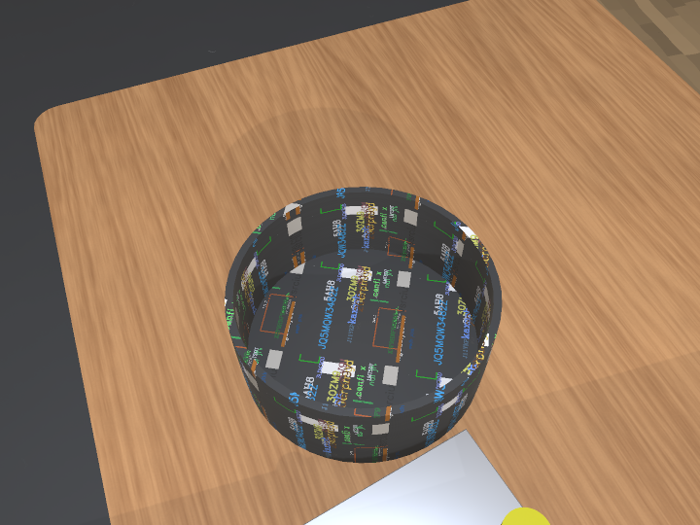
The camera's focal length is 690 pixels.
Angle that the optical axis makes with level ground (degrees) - 53 deg
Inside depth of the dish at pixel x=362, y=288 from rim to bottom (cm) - 4cm
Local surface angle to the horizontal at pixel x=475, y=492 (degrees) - 0 deg
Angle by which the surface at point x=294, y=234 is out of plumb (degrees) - 1 deg
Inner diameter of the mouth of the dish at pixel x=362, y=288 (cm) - 11cm
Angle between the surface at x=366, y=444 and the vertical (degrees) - 1 deg
